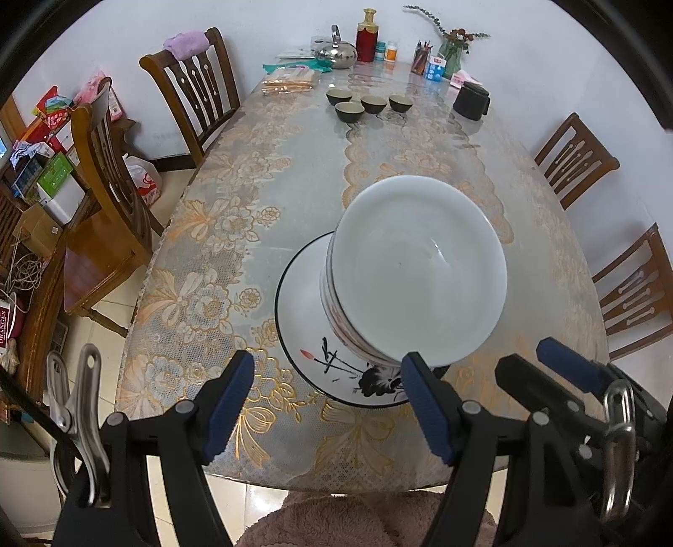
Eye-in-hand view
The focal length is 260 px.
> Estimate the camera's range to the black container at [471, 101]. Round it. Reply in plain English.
The black container at [471, 101] appears at a camera distance of 50cm.
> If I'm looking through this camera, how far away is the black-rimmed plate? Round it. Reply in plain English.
The z-distance from the camera to the black-rimmed plate is 24cm.
